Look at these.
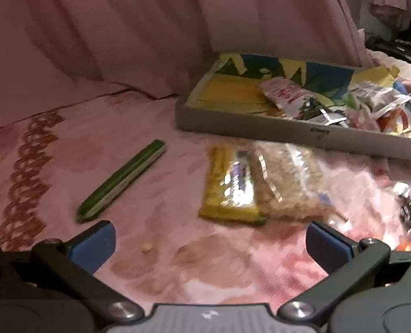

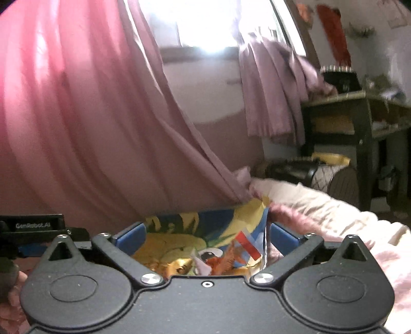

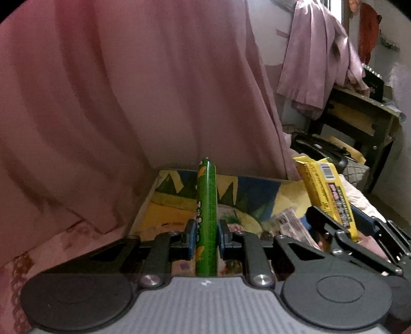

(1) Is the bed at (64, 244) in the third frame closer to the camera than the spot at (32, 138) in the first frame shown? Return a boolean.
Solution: True
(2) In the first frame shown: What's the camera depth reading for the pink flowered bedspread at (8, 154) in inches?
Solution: 12.3 inches
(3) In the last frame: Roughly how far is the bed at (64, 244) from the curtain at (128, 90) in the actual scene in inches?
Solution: 11.2 inches
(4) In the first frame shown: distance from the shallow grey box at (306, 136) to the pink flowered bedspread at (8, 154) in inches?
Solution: 14.6 inches
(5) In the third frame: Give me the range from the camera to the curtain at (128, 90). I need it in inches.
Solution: 10.3 inches
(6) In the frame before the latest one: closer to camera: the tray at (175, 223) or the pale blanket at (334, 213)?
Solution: The pale blanket
